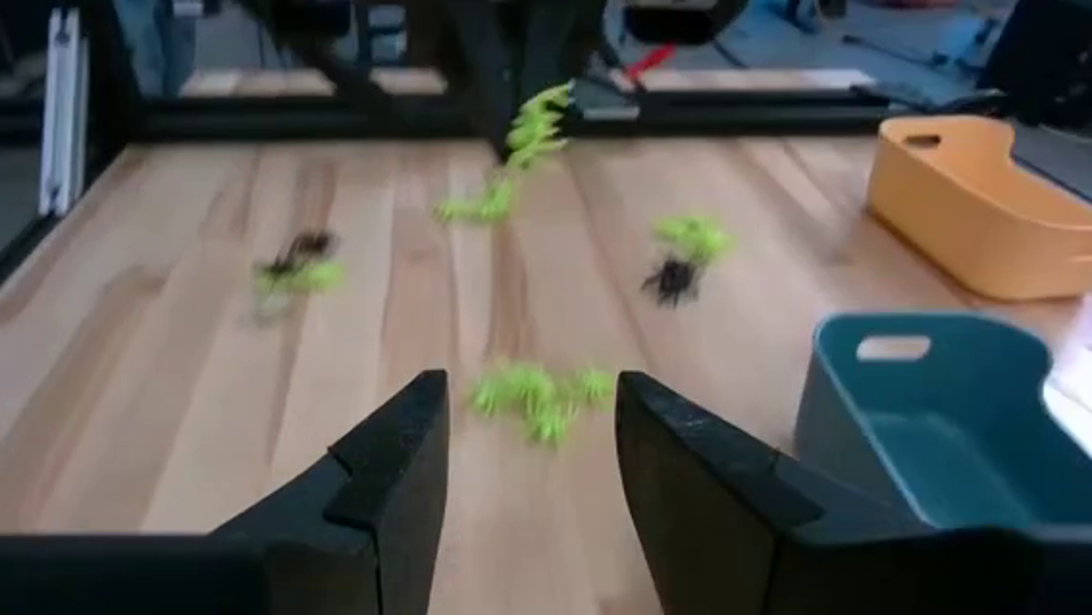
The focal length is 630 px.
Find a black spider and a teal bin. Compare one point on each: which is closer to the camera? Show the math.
Black spider: at (673, 284), depth ≈ 38.6 cm
Teal bin: at (925, 427), depth ≈ 29.2 cm
Depths: 29.2 < 38.6
Closer to the camera: teal bin
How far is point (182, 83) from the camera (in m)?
0.631
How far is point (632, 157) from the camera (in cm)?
53.0
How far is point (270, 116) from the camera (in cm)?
54.1
